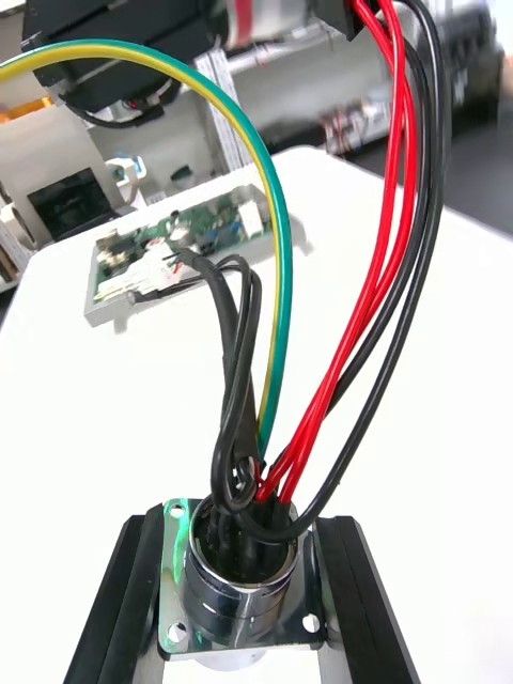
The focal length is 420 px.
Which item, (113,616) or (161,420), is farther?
(161,420)

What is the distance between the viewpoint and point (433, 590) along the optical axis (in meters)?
0.208

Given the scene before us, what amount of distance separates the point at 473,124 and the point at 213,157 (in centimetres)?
160.7

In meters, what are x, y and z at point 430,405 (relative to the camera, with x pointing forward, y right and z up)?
(0.292, 0.124, -0.046)

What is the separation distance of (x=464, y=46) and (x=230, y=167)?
143.1 cm

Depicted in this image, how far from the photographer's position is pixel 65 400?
0.416 m

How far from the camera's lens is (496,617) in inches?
7.61

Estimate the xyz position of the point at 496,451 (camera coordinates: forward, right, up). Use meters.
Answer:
(0.253, 0.148, -0.068)

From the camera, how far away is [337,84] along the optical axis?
9.009 feet

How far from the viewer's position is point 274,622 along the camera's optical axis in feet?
0.293

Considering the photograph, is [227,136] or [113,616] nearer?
[113,616]

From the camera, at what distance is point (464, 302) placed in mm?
363

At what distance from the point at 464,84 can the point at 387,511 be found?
287.1cm

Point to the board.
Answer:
[176, 247]

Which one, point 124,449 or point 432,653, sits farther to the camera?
point 124,449

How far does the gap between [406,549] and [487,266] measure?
0.285 metres

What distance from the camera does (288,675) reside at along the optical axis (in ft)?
0.655

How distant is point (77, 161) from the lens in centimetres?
176.9
